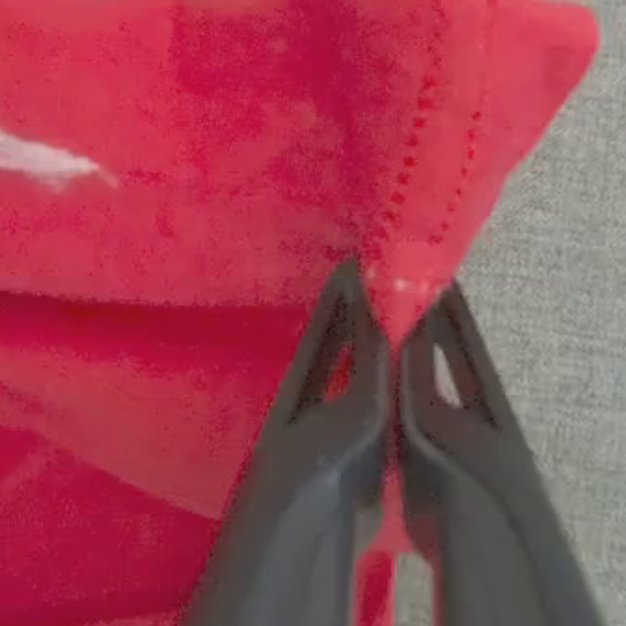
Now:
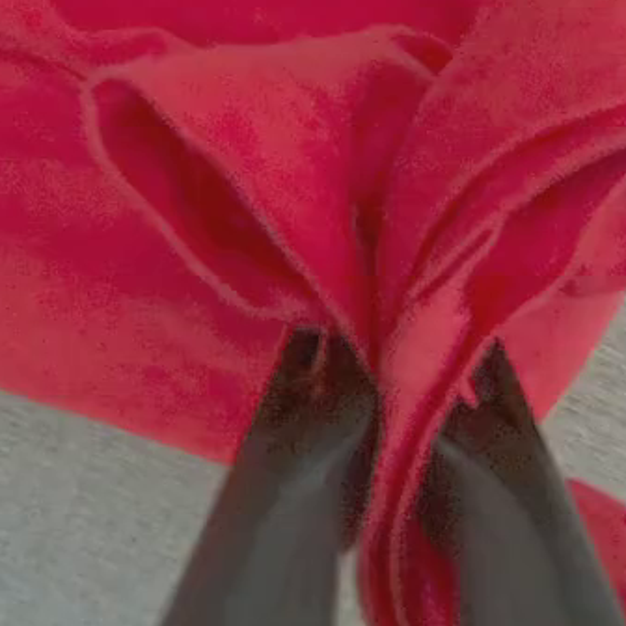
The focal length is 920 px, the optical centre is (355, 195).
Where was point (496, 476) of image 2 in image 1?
on the gripper
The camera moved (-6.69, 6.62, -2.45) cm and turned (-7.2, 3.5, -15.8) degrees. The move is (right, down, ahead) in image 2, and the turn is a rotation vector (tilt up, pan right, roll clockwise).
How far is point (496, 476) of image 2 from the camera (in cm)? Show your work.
Match in image 1: it moves with the camera, so can't triangulate
Depth by eye ~ 7.6 cm
